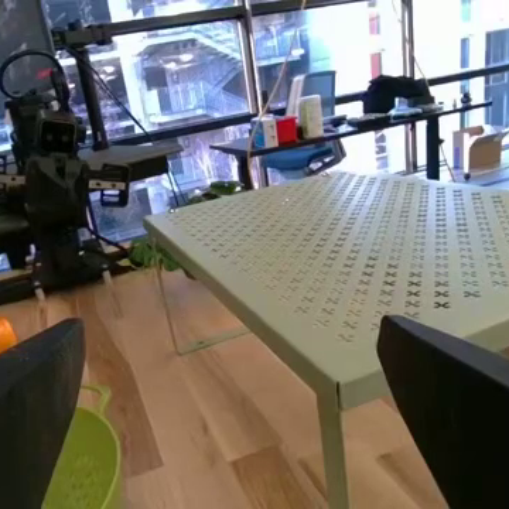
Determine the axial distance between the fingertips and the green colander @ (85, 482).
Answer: approximately 12.9 cm
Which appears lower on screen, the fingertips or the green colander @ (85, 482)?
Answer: the green colander @ (85, 482)
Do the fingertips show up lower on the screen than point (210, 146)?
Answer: yes
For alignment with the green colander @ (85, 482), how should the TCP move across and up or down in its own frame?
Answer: left by 8.4 cm, then down by 18.6 cm
